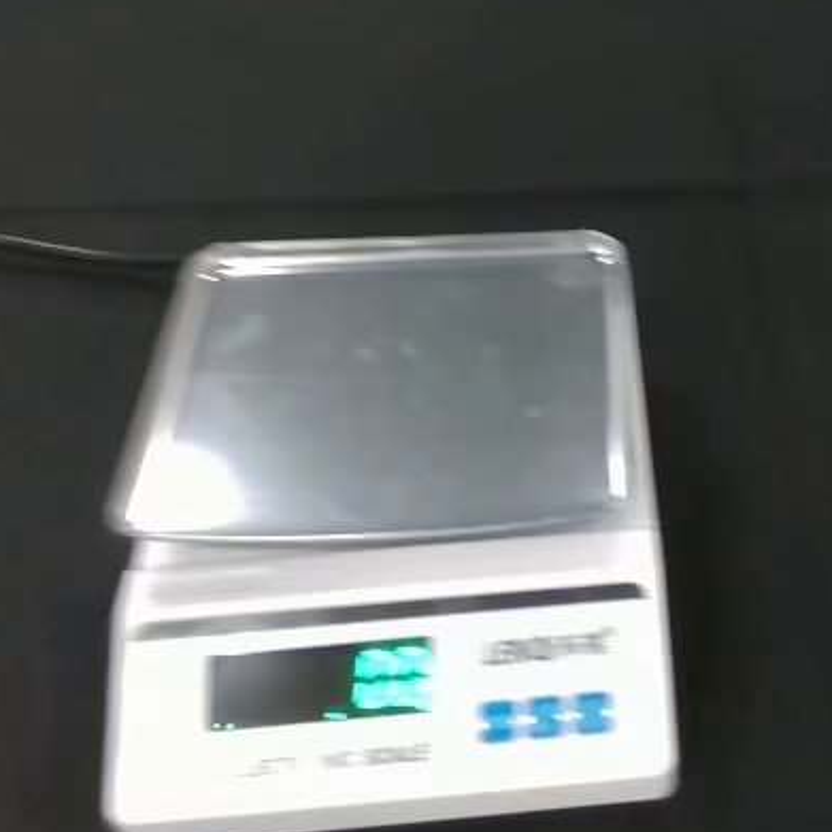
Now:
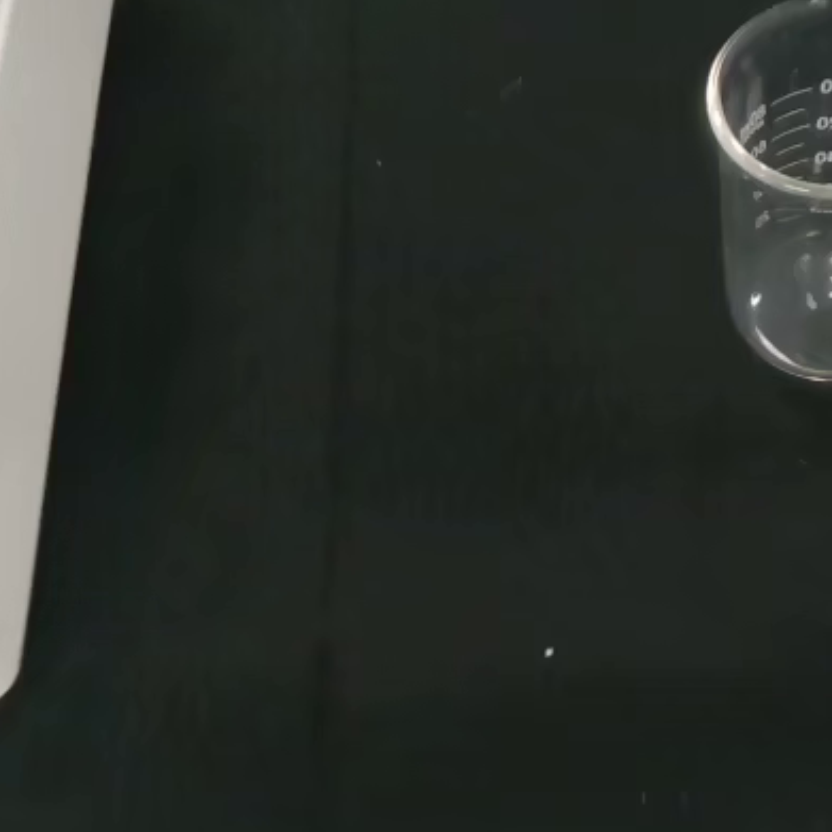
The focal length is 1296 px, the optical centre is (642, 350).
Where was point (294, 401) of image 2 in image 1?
[809, 638]
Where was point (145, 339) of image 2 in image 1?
[706, 595]
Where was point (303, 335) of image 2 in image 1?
[804, 598]
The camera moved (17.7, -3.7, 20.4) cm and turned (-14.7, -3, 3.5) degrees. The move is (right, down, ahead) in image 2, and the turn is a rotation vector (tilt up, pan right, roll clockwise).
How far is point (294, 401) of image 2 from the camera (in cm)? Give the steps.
In image 1: (809, 638)
Lens distortion: small
Without the rotation = (809, 638) rotated by (14.7, 3, -3.5) degrees = (881, 289)
Shift in x = 881 − 294 = 587 px
Pixels from centre = 881 − 642 = 239 px
Depth = (focal length × move right − pixels from centre × move ahead) ÷ shift = (1296 × 17.7 − 239 × 20.4) ÷ 587 = (22939.2 − 4875.6) ÷ 587 = 18063.6 ÷ 587 = 30.8 cm
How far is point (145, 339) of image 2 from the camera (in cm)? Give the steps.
In image 1: (706, 595)
Lens distortion: small
Without the rotation = (706, 595) rotated by (14.7, 3, -3.5) degrees = (778, 254)
Shift in x = 778 − 145 = 633 px
Pixels from centre = 778 − 642 = 136 px
Depth = (focal length × move right − pixels from centre × move ahead) ÷ shift = (1296 × 17.7 − 136 × 20.4) ÷ 633 = (22939.2 − 2774.4) ÷ 633 = 20164.8 ÷ 633 = 31.9 cm
